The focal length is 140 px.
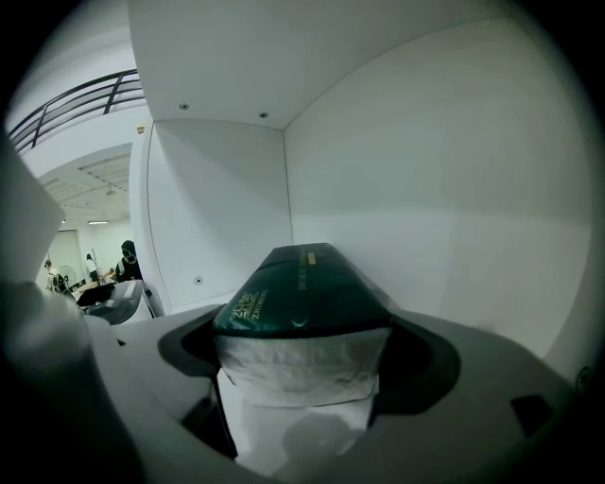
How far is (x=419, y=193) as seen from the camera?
9.9cm

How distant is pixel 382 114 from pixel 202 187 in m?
0.248

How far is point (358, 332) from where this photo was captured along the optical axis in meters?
0.062

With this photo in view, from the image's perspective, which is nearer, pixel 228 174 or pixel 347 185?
pixel 347 185

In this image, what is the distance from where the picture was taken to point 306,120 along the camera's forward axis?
187 millimetres

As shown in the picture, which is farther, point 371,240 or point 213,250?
point 213,250

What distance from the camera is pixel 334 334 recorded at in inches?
2.40

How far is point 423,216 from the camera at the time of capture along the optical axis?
0.100 metres

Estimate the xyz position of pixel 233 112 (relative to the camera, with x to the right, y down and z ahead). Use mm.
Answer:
(-113, -202, 170)

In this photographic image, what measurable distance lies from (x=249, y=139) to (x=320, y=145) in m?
0.133

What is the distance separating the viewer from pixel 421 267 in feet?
0.357

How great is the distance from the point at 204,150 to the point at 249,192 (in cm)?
10.0

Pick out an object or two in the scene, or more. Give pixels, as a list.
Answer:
- pack (301, 295)

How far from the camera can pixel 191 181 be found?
17.2 centimetres

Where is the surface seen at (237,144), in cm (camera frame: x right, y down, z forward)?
(-11.3, -16.1, 20.3)

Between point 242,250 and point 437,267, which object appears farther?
point 242,250

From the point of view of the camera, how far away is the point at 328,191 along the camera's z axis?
0.185m

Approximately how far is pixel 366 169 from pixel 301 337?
156 millimetres
